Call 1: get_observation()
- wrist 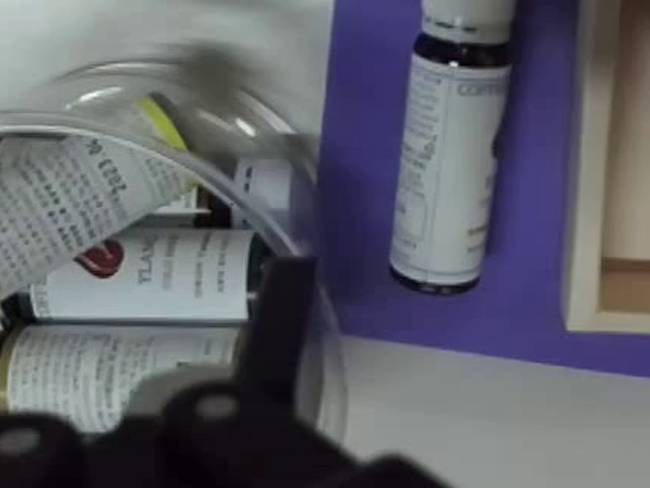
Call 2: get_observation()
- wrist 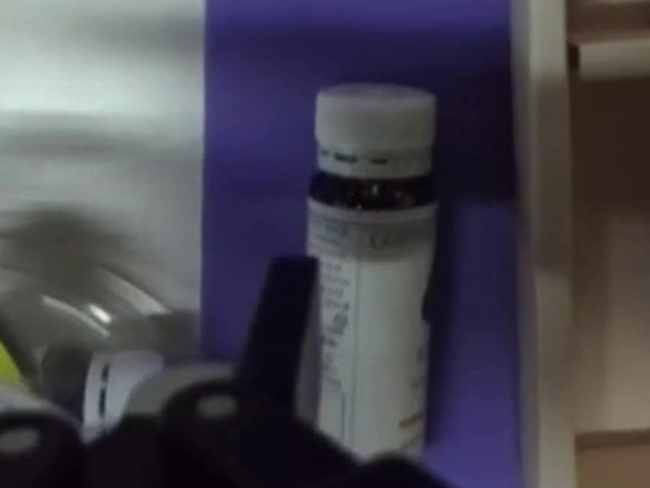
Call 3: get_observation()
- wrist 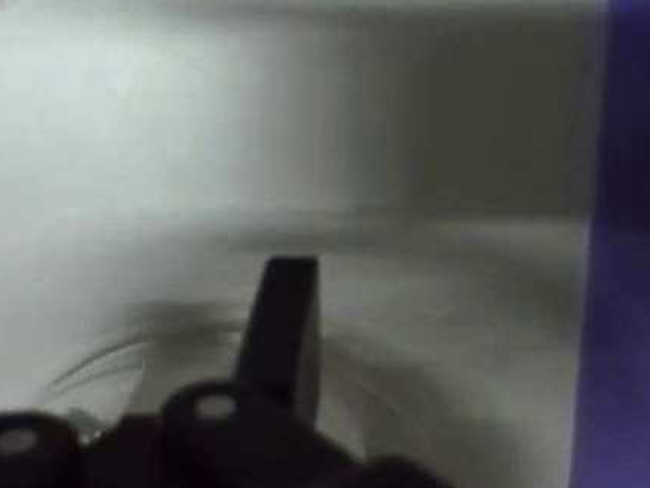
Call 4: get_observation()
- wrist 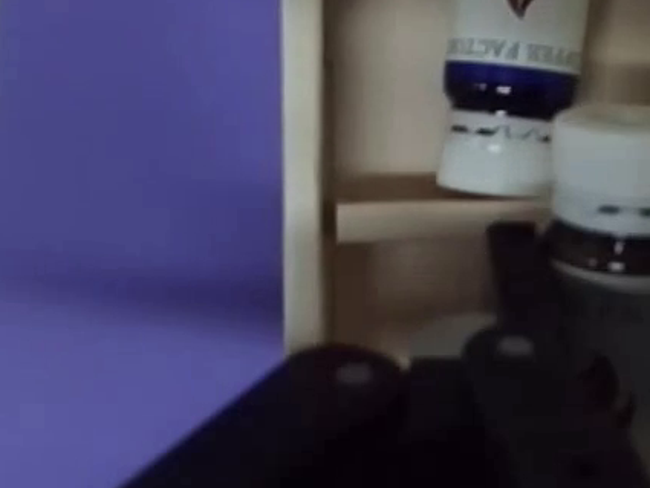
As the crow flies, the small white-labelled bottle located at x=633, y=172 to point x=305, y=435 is 6.4 cm.
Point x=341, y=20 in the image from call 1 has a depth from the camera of 27.4 cm.
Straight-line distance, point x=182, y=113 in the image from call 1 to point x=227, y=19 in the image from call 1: 2.8 cm.
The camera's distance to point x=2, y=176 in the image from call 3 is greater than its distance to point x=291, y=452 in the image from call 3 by 9.5 cm.
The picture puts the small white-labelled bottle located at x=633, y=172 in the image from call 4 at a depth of 14.8 cm.
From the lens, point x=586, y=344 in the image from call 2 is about 22.6 cm away.
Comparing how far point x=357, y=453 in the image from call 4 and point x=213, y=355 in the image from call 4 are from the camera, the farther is point x=213, y=355 in the image from call 4.
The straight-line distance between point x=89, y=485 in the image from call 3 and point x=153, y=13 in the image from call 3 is 9.9 cm.
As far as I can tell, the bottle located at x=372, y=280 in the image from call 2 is 20.1 cm from the camera.
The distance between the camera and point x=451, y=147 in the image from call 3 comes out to 19.4 cm.
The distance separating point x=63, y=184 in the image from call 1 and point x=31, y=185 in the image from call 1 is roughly 0.7 cm.
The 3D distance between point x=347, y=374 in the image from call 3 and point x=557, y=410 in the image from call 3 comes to 4.0 cm.
